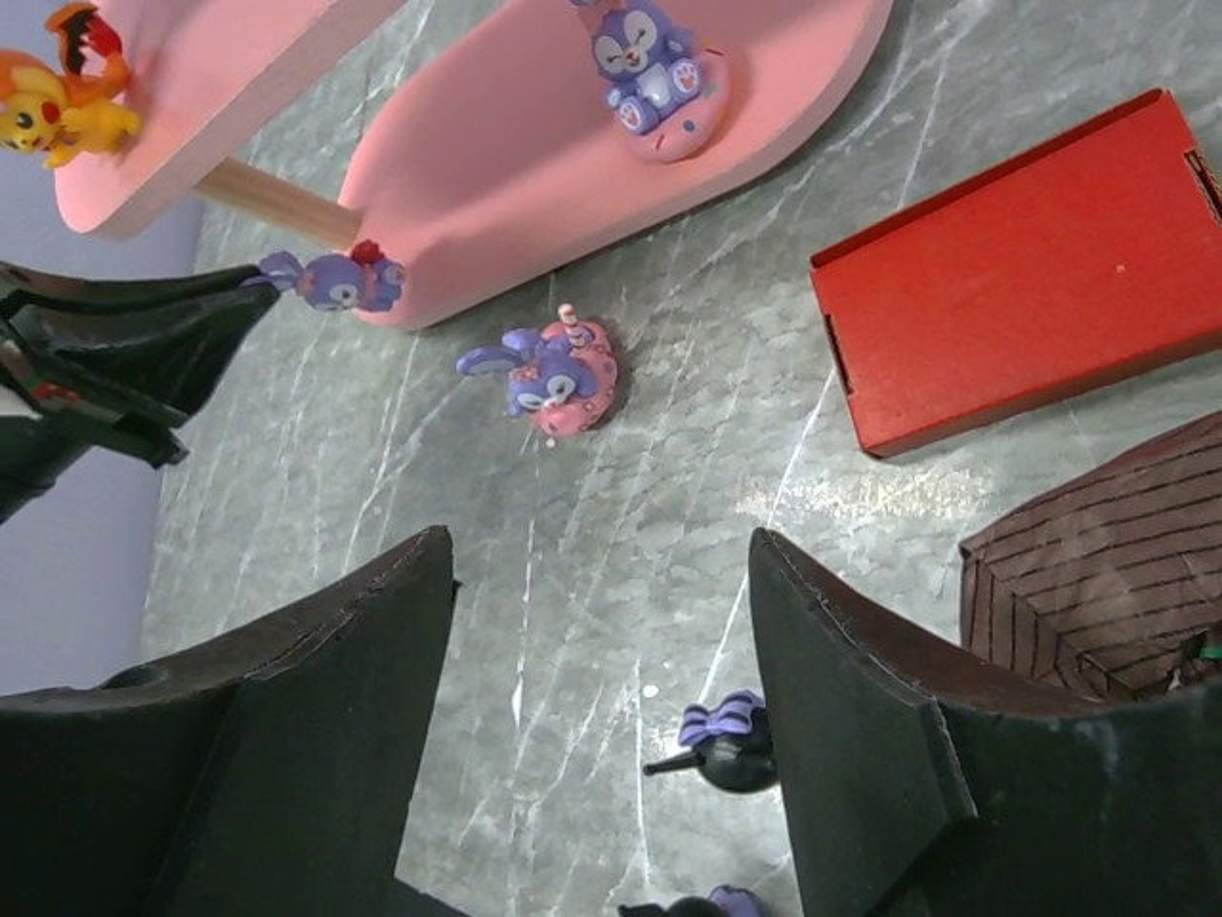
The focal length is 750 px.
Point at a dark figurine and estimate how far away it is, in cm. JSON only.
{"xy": [728, 740], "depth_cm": 26.4}
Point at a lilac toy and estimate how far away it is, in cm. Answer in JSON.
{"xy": [363, 277], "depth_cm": 42.3}
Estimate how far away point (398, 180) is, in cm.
49.5
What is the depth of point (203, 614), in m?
0.63
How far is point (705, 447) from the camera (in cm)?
35.3
